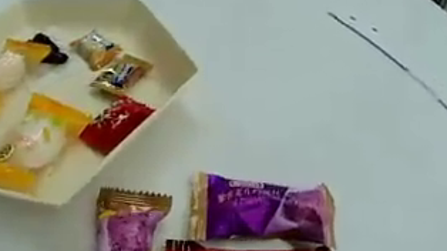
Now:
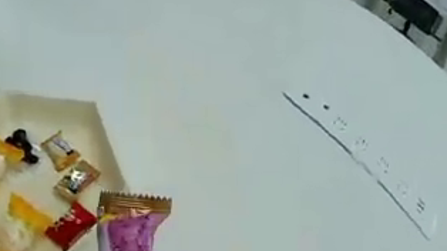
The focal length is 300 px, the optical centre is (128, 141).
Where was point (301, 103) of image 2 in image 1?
[348, 22]
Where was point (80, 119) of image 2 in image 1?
[119, 19]
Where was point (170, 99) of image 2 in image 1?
[215, 9]
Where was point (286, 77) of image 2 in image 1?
[327, 3]
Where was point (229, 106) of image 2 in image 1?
[280, 18]
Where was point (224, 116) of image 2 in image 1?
[277, 25]
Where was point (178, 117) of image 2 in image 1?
[229, 23]
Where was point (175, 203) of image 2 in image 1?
[248, 100]
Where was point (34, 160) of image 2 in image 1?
[62, 59]
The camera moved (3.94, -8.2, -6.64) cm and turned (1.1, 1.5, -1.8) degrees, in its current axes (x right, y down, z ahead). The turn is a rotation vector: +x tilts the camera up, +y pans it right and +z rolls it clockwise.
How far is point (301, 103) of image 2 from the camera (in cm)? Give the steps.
In image 1: (348, 22)
Lens distortion: too large to triangulate
Estimated depth ≈ 35.7 cm
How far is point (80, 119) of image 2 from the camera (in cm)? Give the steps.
In image 1: (119, 19)
Lens distortion: too large to triangulate
Estimated depth ≈ 32.0 cm
